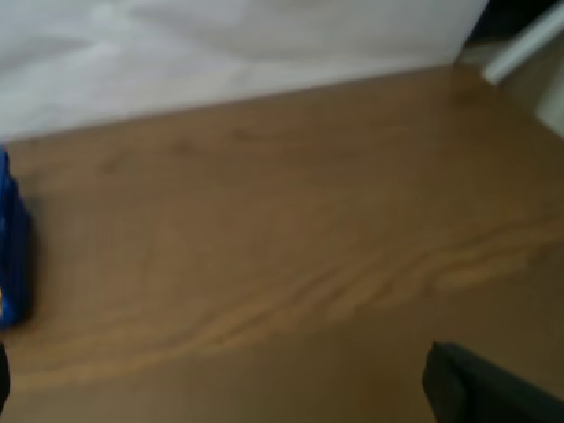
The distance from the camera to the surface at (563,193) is 53 cm.
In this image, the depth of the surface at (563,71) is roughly 96 cm.
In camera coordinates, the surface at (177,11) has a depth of 48 cm.
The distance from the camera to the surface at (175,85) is 55 cm.
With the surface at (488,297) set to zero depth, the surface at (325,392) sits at -7 cm.
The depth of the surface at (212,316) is 39 cm.
